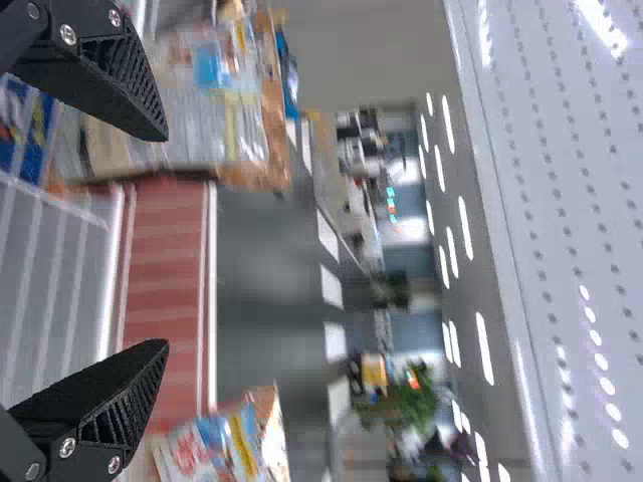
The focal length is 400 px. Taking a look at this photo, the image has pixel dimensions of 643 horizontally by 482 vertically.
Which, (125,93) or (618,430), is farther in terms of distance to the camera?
(618,430)

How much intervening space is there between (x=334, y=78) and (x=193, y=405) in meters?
2.085

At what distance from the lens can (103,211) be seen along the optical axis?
1.235 ft

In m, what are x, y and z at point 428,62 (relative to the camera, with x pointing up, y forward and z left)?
(0.923, 2.060, -0.536)

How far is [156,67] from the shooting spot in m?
0.309

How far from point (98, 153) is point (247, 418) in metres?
0.229

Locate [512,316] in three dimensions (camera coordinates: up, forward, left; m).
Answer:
(-0.058, 0.290, -0.138)

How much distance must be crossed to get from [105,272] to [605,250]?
42.2cm

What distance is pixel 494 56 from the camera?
0.355 m

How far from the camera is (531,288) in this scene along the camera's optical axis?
0.964 feet

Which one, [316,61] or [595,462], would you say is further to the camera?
[316,61]

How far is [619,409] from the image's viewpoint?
261 millimetres

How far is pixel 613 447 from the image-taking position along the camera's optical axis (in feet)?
0.839

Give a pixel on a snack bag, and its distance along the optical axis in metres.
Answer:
(205, 452), 0.245 metres

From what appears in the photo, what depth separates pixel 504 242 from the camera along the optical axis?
30.7cm

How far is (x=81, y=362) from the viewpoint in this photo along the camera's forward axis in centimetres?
34.0

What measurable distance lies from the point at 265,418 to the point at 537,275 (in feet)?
0.734

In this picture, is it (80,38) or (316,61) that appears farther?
(316,61)
